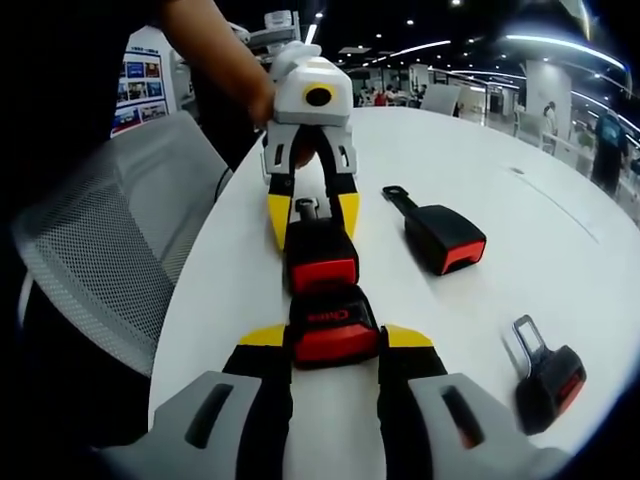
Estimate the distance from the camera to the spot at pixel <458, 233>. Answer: 144 millimeters
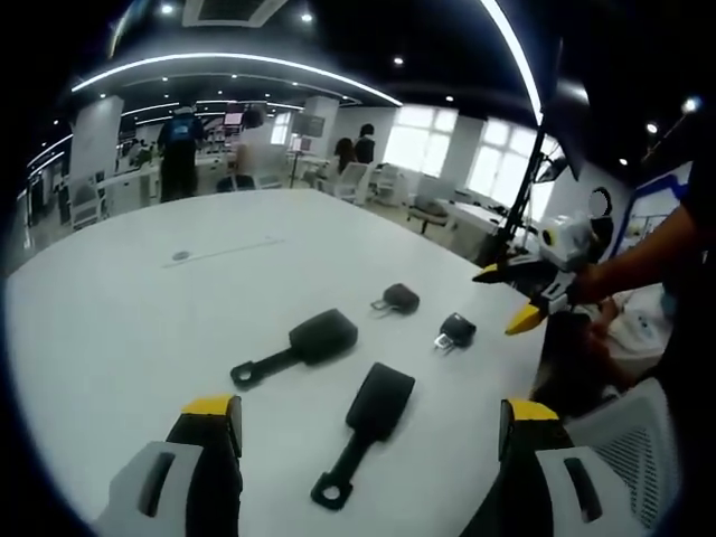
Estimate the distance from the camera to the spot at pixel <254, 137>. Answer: 2256 millimeters
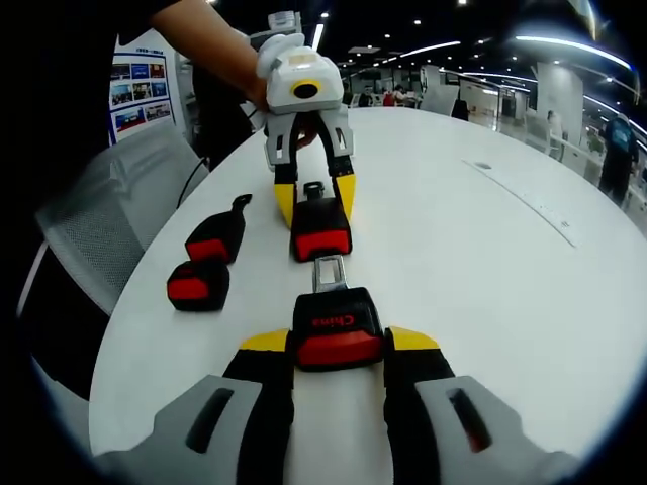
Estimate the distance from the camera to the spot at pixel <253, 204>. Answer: 290 millimeters
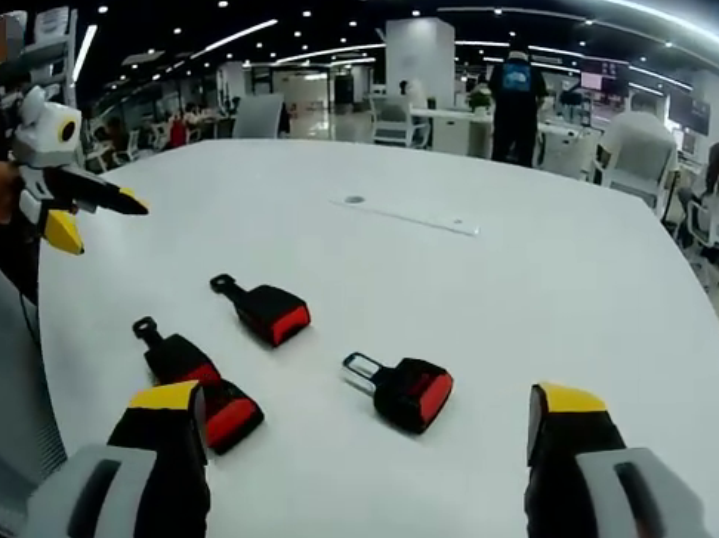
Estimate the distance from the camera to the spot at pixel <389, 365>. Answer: 270 millimeters
